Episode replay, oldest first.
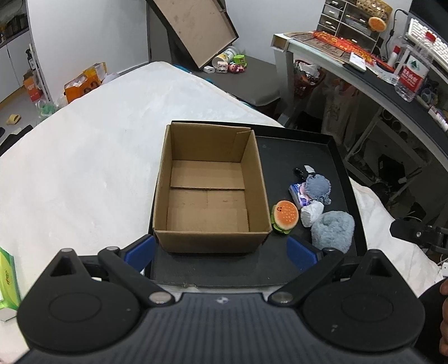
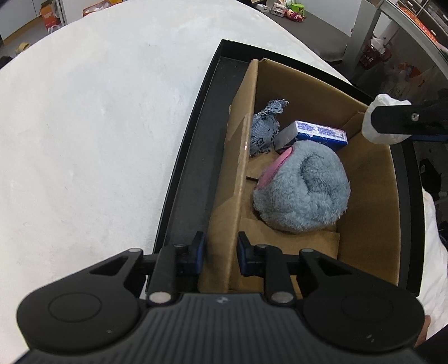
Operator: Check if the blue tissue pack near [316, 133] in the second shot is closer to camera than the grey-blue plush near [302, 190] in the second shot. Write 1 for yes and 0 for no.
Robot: 0
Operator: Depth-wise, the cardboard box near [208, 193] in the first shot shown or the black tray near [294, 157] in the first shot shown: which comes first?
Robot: the cardboard box
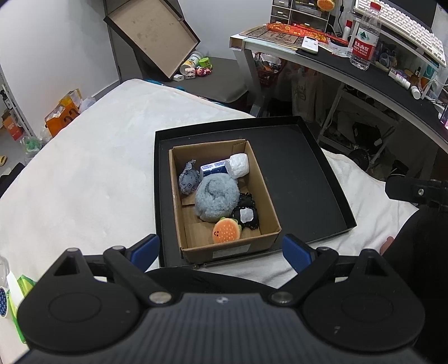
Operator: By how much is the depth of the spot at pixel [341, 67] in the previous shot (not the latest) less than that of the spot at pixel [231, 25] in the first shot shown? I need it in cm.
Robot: 28.0 centimeters
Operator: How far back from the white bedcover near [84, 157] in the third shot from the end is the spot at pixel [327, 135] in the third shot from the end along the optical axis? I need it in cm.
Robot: 6.5 centimeters
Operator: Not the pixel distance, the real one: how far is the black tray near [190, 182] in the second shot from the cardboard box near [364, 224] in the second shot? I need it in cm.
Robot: 18.9 centimeters
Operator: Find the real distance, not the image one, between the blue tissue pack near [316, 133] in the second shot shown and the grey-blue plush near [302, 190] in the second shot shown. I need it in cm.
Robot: 7.2 centimeters
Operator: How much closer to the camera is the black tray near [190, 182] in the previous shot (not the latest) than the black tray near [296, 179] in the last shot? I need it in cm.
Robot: 25.9 centimeters
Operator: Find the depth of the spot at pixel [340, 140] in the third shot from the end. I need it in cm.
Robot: 72.1 centimeters
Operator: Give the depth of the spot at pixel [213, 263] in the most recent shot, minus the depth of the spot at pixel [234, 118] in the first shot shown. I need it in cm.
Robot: -17.6 centimeters
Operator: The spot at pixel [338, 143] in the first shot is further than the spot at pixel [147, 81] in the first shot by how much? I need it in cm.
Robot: 11.8 centimeters
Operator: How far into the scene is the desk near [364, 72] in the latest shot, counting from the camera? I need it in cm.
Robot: 40.1 centimeters
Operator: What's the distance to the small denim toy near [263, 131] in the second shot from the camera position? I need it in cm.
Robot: 19.6 centimeters
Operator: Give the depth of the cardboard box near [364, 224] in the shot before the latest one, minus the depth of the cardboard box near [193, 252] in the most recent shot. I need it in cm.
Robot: -12.2 centimeters
